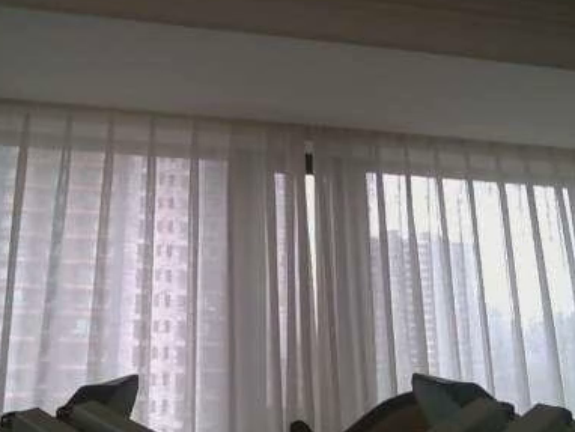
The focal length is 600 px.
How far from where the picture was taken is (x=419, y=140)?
10.212 ft

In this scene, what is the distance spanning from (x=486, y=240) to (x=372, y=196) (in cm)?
62.0

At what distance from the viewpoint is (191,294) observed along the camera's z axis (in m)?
2.549

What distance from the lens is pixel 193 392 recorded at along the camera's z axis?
242.4 centimetres

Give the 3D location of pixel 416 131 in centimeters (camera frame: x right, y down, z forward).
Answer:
(60.7, -39.9, 289.1)

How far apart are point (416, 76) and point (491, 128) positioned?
2.301 ft

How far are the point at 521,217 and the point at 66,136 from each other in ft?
7.433

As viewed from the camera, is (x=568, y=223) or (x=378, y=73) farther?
(x=568, y=223)

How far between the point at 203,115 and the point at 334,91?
2.018ft

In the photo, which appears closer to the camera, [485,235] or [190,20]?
[190,20]

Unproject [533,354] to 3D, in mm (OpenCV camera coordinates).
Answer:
(1177, 666, 2889)

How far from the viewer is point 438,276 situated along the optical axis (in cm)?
290.6

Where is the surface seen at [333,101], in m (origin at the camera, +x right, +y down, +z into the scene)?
(0.191, -0.482, 2.558)

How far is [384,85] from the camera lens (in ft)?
7.884

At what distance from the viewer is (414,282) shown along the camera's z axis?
286.5cm

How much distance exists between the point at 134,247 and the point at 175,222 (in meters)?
0.215

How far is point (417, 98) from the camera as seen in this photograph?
99.67 inches

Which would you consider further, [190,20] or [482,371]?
[482,371]

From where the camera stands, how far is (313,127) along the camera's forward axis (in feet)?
9.747

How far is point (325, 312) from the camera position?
106.25 inches

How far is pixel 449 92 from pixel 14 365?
2065mm
